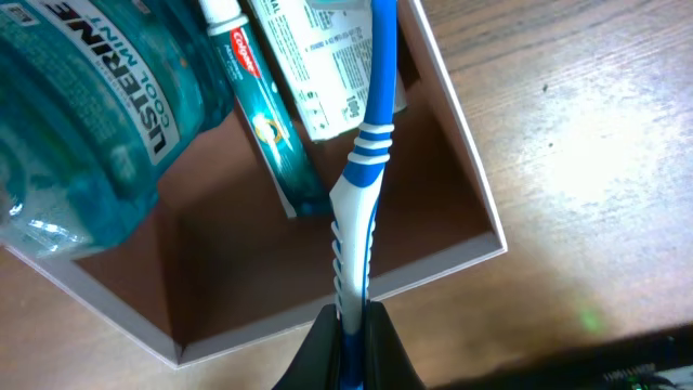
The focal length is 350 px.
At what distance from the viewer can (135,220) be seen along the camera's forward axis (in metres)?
0.11

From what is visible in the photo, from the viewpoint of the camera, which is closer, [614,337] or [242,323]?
[242,323]

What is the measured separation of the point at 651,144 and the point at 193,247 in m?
0.32

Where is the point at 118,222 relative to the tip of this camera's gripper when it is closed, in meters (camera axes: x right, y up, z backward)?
(-0.066, 0.026, -0.008)

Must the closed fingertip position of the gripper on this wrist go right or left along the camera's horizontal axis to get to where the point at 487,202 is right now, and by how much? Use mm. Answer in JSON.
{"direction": "right", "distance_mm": 59}

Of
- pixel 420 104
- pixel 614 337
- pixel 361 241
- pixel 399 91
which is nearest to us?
pixel 361 241

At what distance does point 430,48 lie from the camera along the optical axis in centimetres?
11.2

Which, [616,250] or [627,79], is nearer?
[627,79]

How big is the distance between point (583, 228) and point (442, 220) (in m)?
0.15

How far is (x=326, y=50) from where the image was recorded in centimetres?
17.0

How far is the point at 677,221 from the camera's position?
25.9 cm

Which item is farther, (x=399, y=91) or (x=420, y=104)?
(x=420, y=104)

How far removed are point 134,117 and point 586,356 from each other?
43.5cm

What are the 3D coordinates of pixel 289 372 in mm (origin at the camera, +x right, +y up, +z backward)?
(-9, -31, -61)

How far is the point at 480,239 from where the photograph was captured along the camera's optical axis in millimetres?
160

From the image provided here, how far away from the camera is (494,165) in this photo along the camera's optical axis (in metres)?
0.23

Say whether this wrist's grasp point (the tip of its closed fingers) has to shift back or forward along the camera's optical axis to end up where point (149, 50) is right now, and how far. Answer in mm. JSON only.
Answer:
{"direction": "forward", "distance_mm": 37}

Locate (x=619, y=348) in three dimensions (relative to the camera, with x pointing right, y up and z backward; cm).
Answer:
(27.3, -15.2, -34.3)

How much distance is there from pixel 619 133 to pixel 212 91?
0.25m

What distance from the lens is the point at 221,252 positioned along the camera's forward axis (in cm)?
26.7

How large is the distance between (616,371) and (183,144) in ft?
1.36

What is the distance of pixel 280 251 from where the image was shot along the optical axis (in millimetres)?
248

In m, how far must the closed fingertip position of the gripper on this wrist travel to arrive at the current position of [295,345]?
0.27

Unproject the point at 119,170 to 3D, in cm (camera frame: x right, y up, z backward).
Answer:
(-6.6, 0.7, -10.3)

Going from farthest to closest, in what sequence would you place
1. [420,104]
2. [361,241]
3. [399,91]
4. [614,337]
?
[614,337], [420,104], [399,91], [361,241]

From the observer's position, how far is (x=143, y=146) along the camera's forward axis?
117 mm

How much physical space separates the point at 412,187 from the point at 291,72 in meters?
0.10
